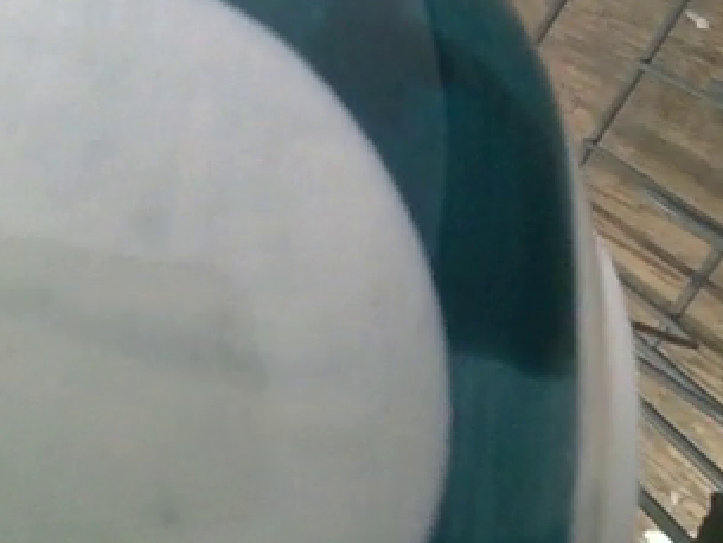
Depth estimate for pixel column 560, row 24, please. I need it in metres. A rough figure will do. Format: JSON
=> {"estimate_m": 0.36}
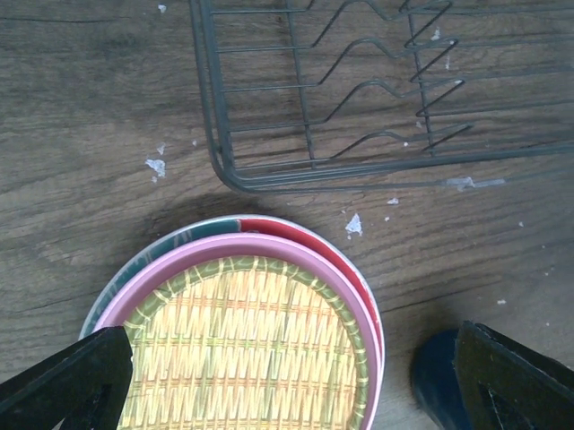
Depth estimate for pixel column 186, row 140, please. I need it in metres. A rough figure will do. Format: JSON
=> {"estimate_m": 0.27}
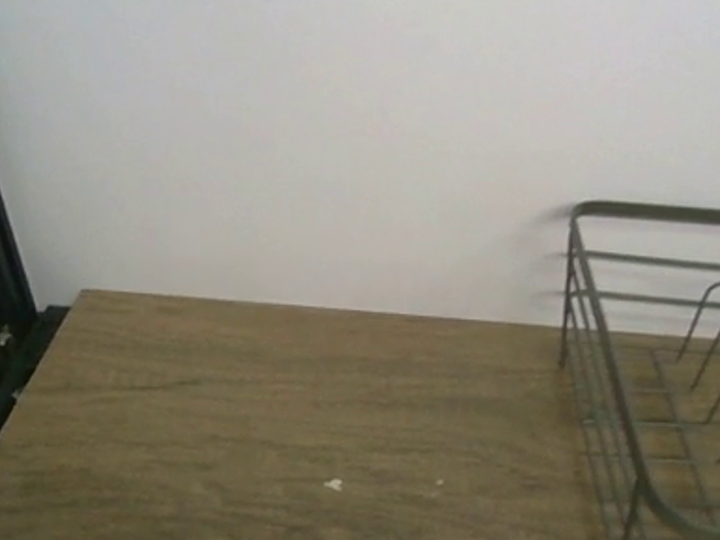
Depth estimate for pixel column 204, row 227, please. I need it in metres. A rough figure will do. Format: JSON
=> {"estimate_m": 0.53}
